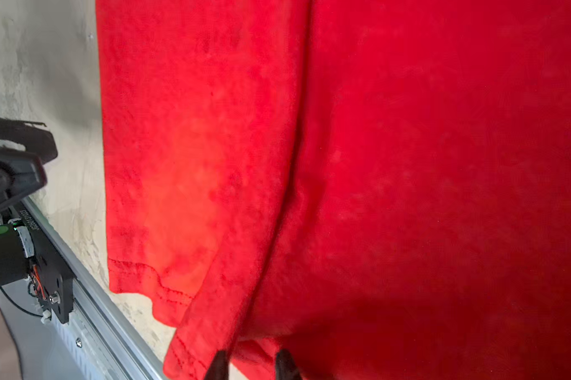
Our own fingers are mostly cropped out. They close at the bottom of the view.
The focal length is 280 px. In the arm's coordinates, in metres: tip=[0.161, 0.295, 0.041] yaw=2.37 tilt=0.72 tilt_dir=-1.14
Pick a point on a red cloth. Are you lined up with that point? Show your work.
Red cloth: at (380, 138)
Going straight down, the gripper lands at: (278, 338)
Error right in the image ≈ 0.030 m
Error up in the image ≈ 0.070 m
Image right, in the arm's axes = (cos(yaw), sin(yaw)) = (cos(2.37), sin(2.37)) = (-0.717, 0.697)
Image up, in the arm's axes = (-sin(yaw), cos(yaw)) = (-0.697, -0.717)
Move = error right × image right + error up × image up = 0.030 × (-0.717, 0.697) + 0.070 × (-0.697, -0.717) = (-0.070, -0.029) m
New position = tip + move = (0.161, 0.295) + (-0.070, -0.029) = (0.091, 0.266) m
Distance to move = √((-0.070)² + (-0.029)²) = 0.076 m
Lined up (within 0.02 m)? 0.076 ≥ 0.02, so no
